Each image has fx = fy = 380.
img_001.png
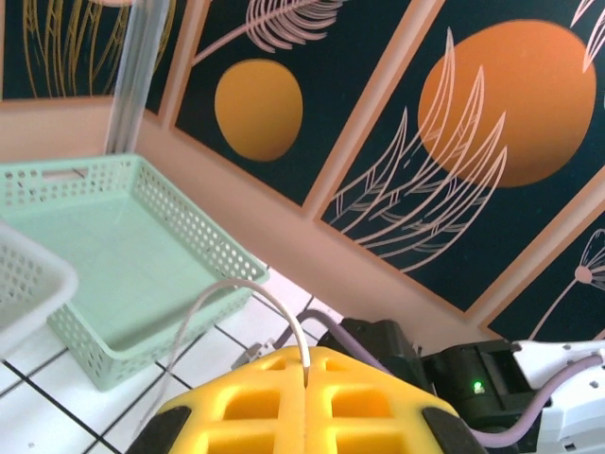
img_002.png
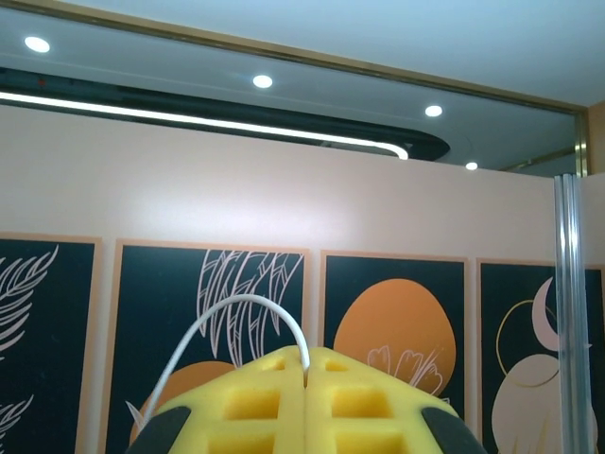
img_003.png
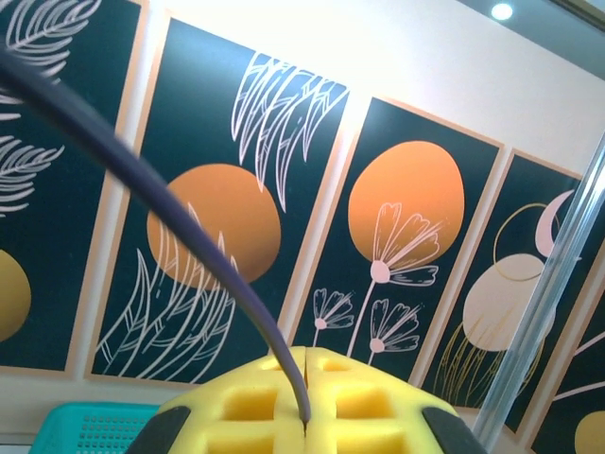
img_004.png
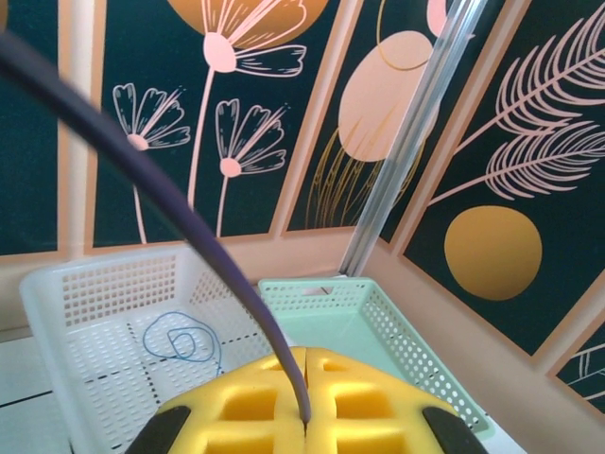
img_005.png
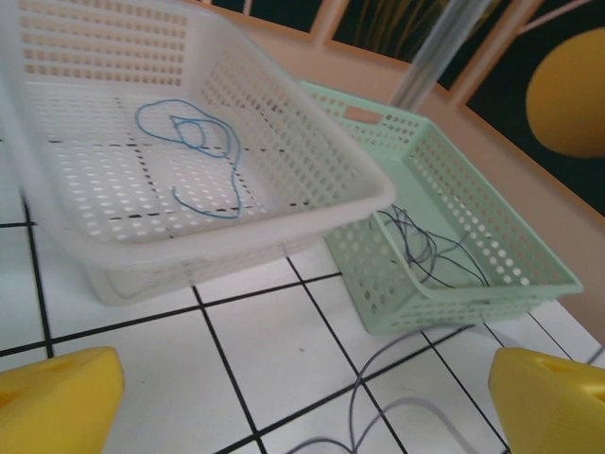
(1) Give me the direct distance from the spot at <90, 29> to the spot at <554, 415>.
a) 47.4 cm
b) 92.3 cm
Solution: a) 47.4 cm
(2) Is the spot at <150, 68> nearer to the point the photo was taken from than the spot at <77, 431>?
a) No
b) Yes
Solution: a) No
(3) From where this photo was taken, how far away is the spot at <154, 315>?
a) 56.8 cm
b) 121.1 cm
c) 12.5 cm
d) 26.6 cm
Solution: d) 26.6 cm
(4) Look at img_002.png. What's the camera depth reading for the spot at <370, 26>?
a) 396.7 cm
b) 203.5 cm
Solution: b) 203.5 cm
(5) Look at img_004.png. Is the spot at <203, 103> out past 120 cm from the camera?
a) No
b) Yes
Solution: a) No
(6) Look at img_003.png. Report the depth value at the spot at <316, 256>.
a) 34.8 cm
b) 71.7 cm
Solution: b) 71.7 cm
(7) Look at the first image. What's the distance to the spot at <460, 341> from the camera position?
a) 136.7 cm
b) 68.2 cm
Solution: b) 68.2 cm
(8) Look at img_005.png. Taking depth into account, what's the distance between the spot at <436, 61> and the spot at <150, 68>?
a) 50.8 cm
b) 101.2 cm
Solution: a) 50.8 cm
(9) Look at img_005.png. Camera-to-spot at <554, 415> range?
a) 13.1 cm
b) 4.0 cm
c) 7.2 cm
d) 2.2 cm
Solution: c) 7.2 cm
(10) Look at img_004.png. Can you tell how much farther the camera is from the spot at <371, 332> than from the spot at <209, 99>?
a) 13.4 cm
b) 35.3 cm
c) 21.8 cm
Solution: c) 21.8 cm
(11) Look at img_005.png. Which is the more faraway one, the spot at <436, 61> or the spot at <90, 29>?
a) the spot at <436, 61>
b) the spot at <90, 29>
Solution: a) the spot at <436, 61>
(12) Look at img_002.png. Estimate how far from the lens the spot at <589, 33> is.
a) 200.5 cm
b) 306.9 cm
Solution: a) 200.5 cm
